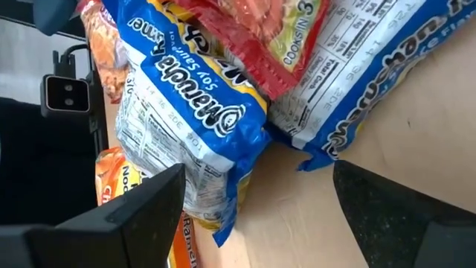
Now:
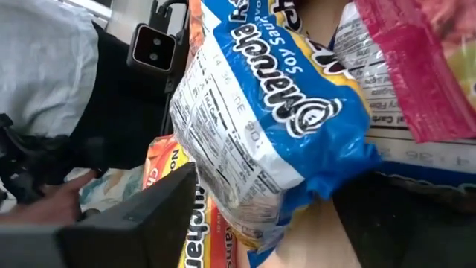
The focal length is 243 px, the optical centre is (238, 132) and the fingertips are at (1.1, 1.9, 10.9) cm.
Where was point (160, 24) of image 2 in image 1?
[66, 72]
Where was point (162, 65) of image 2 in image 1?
[80, 107]
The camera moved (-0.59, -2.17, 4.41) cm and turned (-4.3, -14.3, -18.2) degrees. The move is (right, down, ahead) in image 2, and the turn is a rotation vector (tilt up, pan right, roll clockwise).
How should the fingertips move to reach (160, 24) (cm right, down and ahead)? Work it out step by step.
In image 1: (66, 72)
Lens distortion: small
Corrected for the turn = (66, 72) rotated by (4.3, 14.3, 18.2) degrees = (167, 23)
Shift in x = 167 - 160 = 7 px, too small to triangulate
Estimated depth ≈ 28.2 cm
Right of the camera ≈ -9.2 cm
Down from the camera ≈ -12.6 cm
Offset = (right, down, depth) - fingertips = (-9.2, -12.6, 28.2) - (1.1, 1.9, 10.9) = (-10.3, -14.5, 17.3) cm
Would the fingertips close on that exact spot? no
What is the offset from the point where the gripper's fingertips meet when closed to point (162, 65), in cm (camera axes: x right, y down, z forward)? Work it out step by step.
In image 1: (80, 107)
Lens distortion: small
Corrected for the turn = (80, 107) rotated by (4.3, 14.3, 18.2) degrees = (169, 58)
Shift in x = 169 - 162 = 7 px, too small to triangulate
Estimated depth ≈ 27.8 cm
Right of the camera = (x - centre x) × depth / focal length = (162 - 238) × 27.8 / 243 = -8.7 cm
Down from the camera = (y - centre y) × depth / focal length = (65 - 132) × 27.8 / 243 = -7.7 cm
Offset = (right, down, depth) - fingertips = (-8.7, -7.7, 27.8) - (1.1, 1.9, 10.9) = (-9.8, -9.6, 16.9) cm
Would the fingertips close on that exact spot? no
